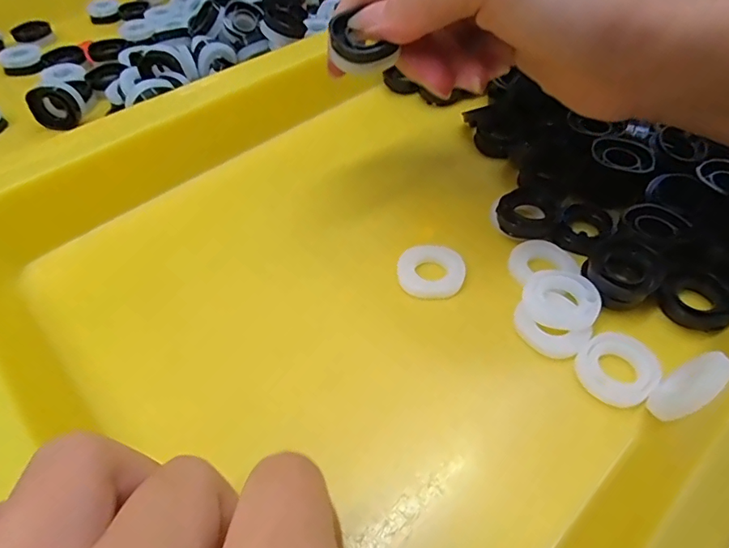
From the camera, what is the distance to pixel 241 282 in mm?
224

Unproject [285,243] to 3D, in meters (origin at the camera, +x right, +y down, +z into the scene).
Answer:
(-0.037, -0.014, 0.231)

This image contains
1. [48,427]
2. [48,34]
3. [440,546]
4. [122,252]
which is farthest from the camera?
[48,34]

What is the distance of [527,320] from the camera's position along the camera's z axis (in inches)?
6.91

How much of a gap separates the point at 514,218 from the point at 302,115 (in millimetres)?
115

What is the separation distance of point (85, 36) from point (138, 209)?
26.1 cm

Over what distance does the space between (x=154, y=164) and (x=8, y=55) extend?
207 mm

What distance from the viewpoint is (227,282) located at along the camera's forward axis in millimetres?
222

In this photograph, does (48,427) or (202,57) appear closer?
(48,427)

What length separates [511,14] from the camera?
0.481 ft

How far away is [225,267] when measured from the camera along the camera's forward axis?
0.224 m

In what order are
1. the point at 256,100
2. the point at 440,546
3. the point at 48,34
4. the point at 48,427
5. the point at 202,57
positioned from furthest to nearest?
1. the point at 48,34
2. the point at 202,57
3. the point at 256,100
4. the point at 440,546
5. the point at 48,427

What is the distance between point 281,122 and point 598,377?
7.04 inches

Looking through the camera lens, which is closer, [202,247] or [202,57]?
[202,247]

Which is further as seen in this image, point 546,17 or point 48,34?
point 48,34

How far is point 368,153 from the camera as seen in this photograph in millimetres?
243

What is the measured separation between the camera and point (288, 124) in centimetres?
24.2

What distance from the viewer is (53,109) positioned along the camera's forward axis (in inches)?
11.09

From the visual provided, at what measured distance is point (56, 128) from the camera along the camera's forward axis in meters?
0.282

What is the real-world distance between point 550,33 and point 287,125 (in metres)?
0.134

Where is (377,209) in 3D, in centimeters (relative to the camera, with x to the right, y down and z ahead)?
(0.6, -3.1, 23.5)

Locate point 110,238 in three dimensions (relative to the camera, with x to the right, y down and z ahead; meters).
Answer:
(-0.107, -0.015, 0.207)

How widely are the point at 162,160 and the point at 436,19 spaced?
5.35 inches
